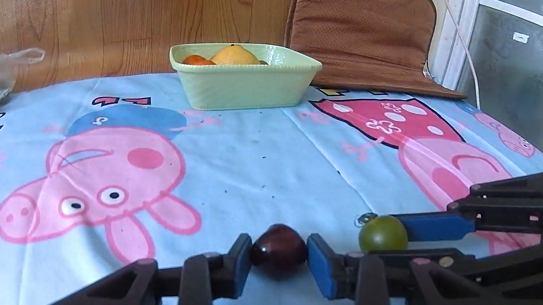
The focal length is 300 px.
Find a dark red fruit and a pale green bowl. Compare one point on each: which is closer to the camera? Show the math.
Dark red fruit: at (279, 250), depth: about 14.3 cm
Pale green bowl: at (277, 84), depth: about 30.8 cm
Comparison: 14.3 < 30.8
Answer: dark red fruit
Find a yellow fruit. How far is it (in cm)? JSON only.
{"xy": [235, 54], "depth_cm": 31.2}
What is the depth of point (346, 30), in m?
0.534
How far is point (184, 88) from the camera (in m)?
0.291
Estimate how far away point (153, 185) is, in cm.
19.7
